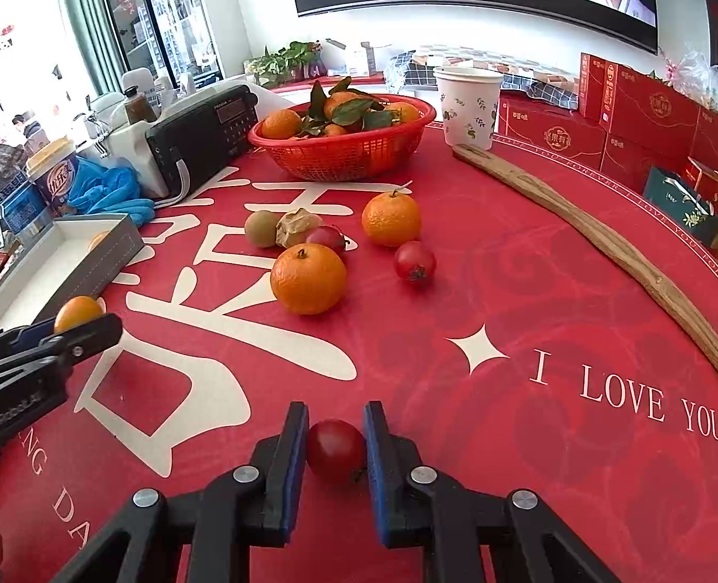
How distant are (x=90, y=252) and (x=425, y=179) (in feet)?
0.926

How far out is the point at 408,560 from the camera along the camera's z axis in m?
0.085

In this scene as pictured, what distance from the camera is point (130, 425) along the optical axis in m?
0.131

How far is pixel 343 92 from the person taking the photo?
24.5 centimetres

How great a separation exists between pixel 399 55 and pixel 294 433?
1751 millimetres

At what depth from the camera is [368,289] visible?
180 mm

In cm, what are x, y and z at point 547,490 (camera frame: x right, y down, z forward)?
(7.5, 7.4, 9.5)

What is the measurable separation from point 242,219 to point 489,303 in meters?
0.196

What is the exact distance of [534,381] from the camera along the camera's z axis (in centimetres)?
13.0

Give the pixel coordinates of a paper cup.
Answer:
[467, 107]

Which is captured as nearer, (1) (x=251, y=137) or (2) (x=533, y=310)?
(2) (x=533, y=310)

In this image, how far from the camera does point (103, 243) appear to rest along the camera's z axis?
0.209 metres

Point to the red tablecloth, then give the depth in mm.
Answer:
(547, 292), 166 mm

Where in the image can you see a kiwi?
(261,228)

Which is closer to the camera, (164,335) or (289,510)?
(289,510)

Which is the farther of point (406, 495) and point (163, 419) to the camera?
point (163, 419)

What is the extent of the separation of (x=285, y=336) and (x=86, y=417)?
13.4 centimetres

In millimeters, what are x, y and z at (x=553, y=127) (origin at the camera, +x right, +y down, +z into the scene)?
(735, -637, 982)

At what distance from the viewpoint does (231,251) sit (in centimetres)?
22.4

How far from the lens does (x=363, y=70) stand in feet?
4.774
